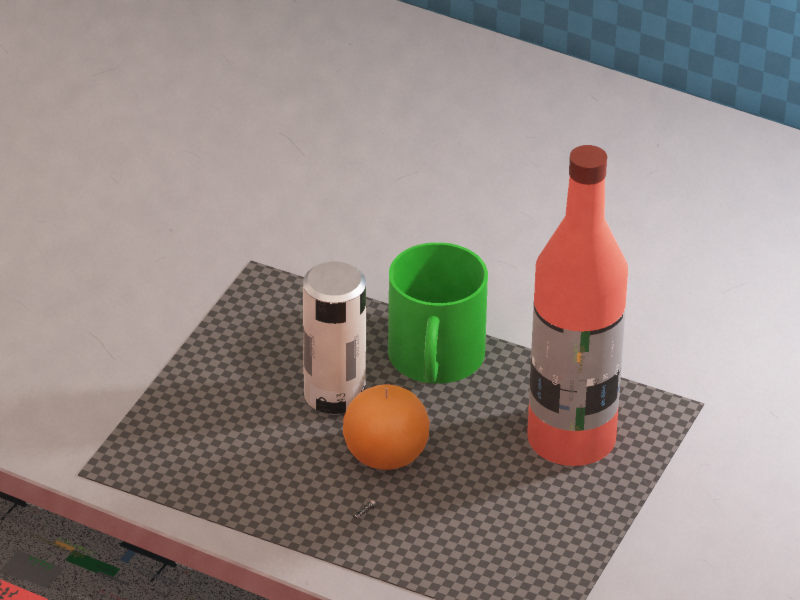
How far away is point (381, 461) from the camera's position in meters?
2.76

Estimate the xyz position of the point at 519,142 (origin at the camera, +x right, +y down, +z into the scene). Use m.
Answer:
(0.114, -0.150, 3.141)

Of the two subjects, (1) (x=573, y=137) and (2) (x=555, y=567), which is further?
(1) (x=573, y=137)

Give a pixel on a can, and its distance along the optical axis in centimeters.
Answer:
(334, 336), 277.7 centimeters

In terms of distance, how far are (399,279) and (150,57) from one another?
487 millimetres

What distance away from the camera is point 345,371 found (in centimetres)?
280.5

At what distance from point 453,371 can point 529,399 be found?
0.328ft

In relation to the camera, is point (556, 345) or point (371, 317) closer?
point (556, 345)

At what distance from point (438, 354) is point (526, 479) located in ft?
0.48

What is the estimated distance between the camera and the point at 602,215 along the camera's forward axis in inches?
104.65

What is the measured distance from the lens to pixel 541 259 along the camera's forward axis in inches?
106.11

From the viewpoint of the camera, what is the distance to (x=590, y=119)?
10.400 ft

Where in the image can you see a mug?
(437, 312)

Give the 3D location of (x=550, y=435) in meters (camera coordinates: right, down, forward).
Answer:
(0.127, 0.114, 2.780)

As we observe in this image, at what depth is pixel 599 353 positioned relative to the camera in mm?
2718

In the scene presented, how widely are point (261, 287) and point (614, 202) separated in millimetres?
349

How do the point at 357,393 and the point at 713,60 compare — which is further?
the point at 713,60

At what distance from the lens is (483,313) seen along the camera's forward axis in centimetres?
285.5

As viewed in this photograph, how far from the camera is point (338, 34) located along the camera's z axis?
3273 millimetres
